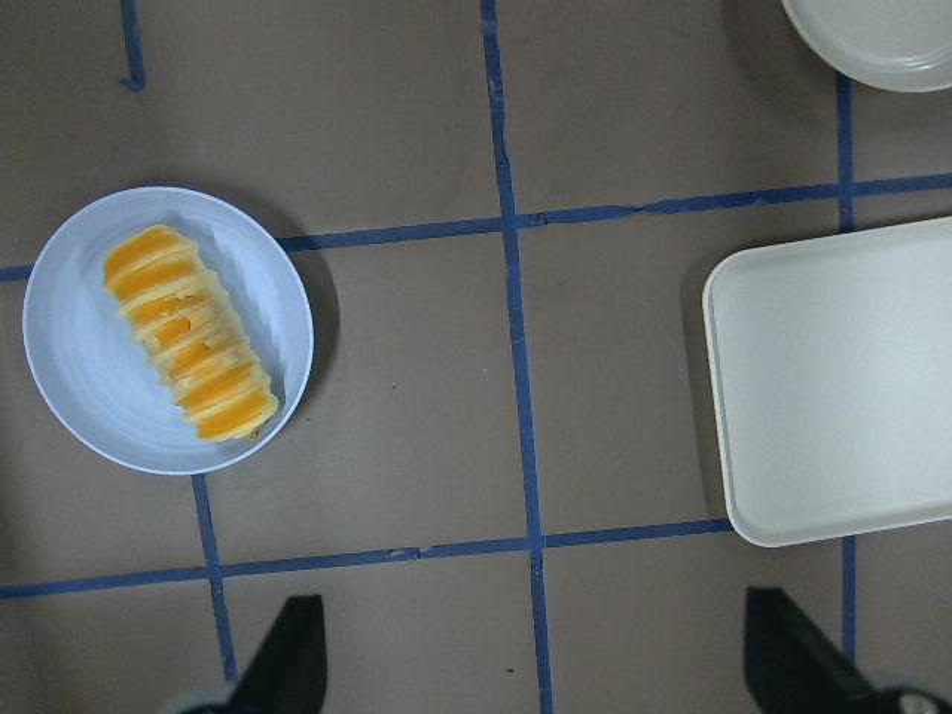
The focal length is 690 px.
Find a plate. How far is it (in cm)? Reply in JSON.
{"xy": [97, 383], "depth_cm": 50.2}
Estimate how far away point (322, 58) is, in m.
0.472
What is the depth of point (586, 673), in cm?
54.3
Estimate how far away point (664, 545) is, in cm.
52.6
